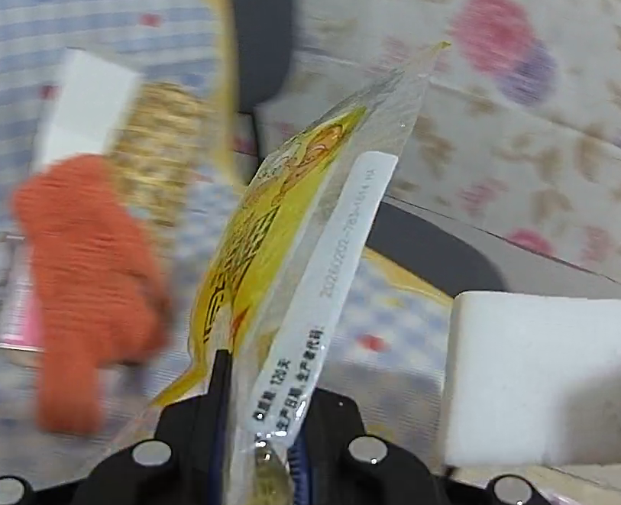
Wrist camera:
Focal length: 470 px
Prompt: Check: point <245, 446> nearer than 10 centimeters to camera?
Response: Yes

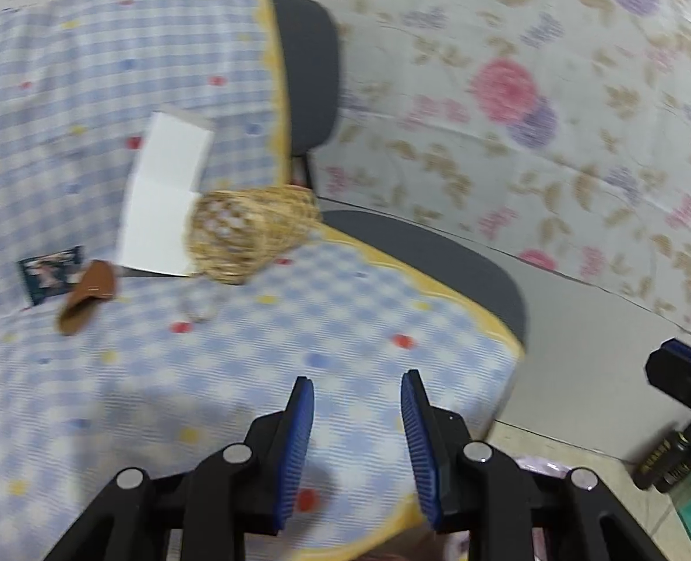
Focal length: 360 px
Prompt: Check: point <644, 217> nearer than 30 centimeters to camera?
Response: No

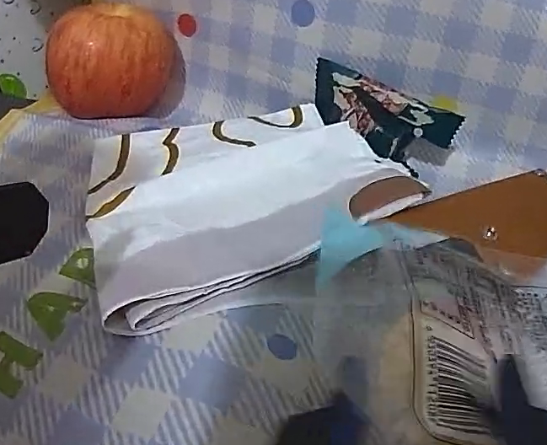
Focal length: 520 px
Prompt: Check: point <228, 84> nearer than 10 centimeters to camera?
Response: No

